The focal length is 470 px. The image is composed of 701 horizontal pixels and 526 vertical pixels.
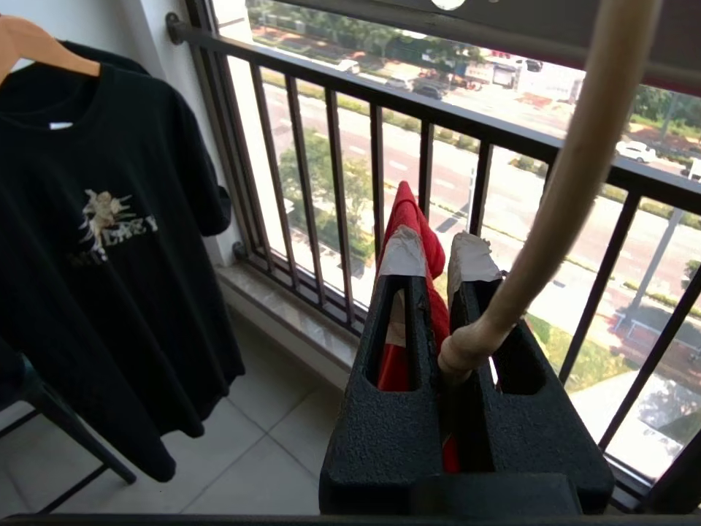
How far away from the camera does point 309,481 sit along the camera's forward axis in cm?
136.4

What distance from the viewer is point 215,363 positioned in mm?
916

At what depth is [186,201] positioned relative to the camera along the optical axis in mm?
801

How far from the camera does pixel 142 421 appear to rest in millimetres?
796
